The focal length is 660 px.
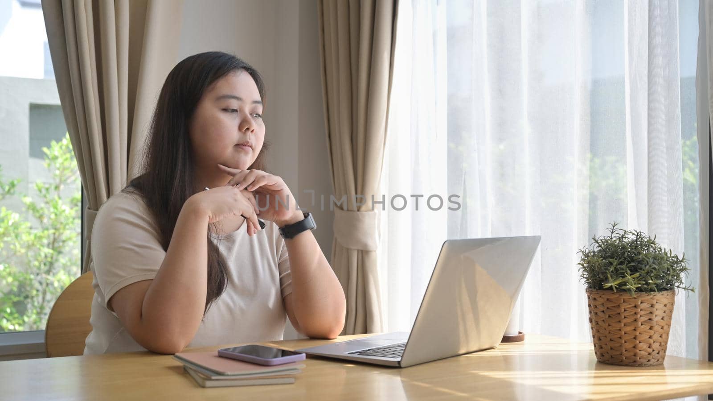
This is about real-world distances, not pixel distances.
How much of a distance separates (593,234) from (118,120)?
72.0 inches

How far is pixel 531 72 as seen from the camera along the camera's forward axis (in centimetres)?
205

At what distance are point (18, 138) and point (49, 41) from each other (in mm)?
478

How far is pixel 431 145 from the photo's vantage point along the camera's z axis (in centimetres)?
247

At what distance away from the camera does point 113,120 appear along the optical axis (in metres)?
2.58

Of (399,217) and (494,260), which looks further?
(399,217)

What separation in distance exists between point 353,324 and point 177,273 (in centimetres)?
150

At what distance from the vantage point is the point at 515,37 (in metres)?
2.11

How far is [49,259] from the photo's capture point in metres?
2.82

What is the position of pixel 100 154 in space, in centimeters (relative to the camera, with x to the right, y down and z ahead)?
(-100, -18, 256)

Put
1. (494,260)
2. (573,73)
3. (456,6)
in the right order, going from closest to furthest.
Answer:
(494,260) → (573,73) → (456,6)

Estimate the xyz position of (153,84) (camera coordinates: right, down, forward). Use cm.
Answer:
(-84, -48, 273)

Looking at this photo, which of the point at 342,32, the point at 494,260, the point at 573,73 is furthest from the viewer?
the point at 342,32

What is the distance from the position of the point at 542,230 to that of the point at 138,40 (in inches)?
71.5

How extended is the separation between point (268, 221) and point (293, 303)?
26 centimetres

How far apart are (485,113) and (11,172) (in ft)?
6.47

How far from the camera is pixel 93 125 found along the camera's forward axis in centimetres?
253

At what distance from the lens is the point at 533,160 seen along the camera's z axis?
2.04 m

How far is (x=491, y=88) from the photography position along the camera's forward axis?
2.18 metres

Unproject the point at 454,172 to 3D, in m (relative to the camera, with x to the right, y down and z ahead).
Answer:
(0.35, -0.10, 2.34)

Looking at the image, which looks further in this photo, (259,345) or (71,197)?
(71,197)

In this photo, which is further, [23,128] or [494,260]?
[23,128]

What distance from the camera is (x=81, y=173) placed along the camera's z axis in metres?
2.58
